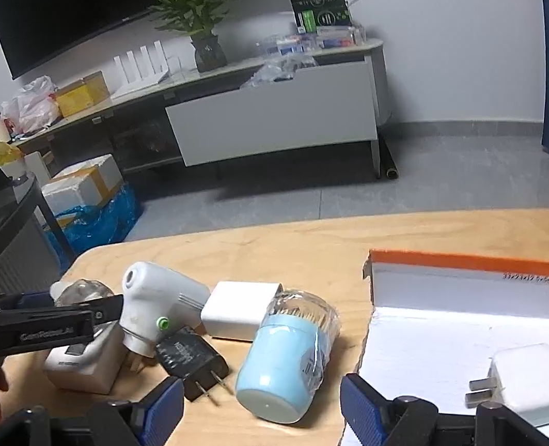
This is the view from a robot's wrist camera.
| the orange-edged box at 413,341 depth from viewpoint (metres) | 0.23 |
| more remote of the point at 102,99 and the point at 467,52 | point at 102,99 |
| the point at 133,419 or the point at 48,187 in front | point at 133,419 |
| blue toothpick jar in view | yes |
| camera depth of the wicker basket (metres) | can't see any wicker basket |
